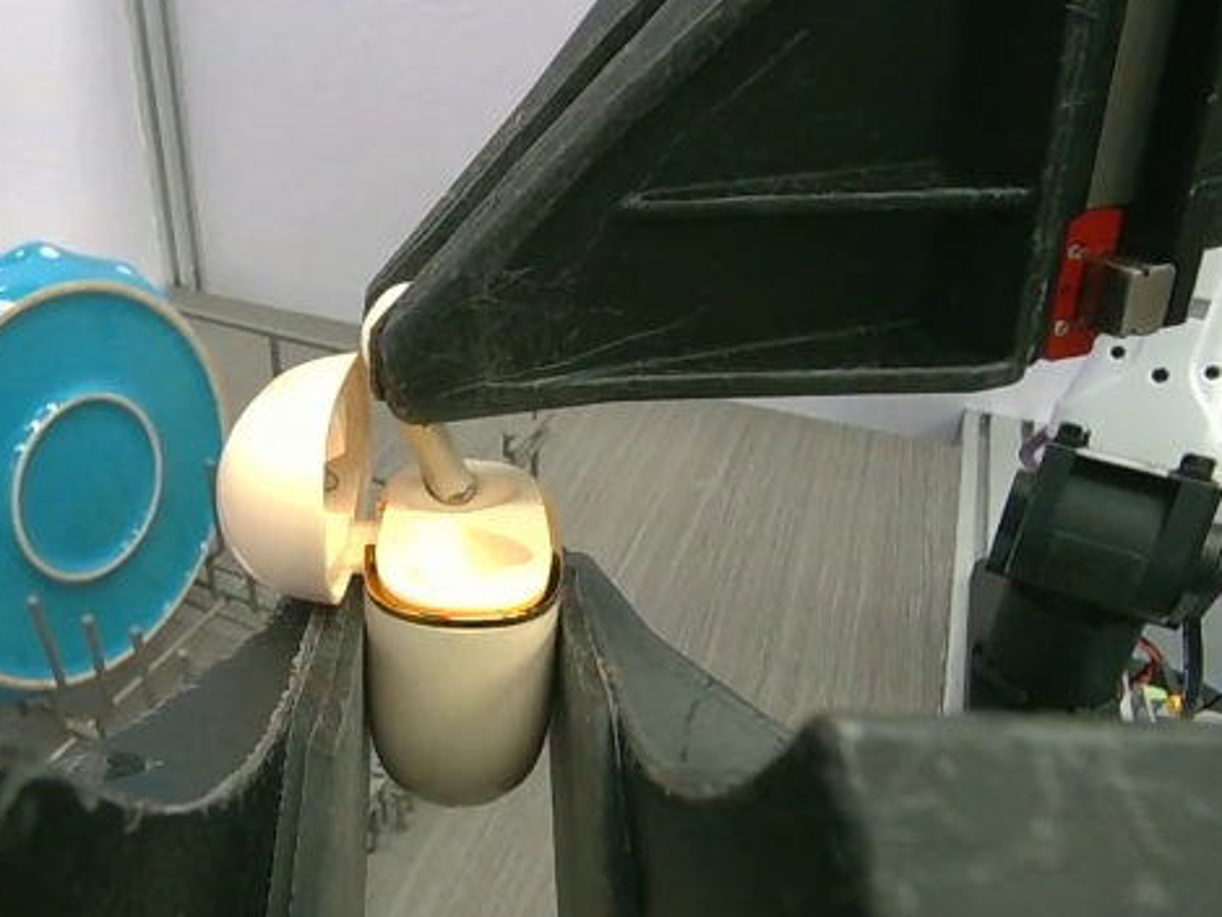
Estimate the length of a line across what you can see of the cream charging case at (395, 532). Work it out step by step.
Real size ≈ 5.1 cm
Endpoints: (284, 373), (544, 744)
Size in pixels = √((544 − 284)² + (744 − 373)²) = 453 px
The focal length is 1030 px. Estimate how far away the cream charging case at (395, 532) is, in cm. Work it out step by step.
Distance = focal length × real size ÷ size in pixels = 1030 × 5.1 ÷ 453 = 11.6 cm
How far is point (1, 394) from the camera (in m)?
0.382
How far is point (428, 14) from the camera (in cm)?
80.4
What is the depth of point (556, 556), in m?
0.121
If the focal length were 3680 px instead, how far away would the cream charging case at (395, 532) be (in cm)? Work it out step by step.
Distance = focal length × real size ÷ size in pixels = 3680 × 5.1 ÷ 453 = 41.4 cm
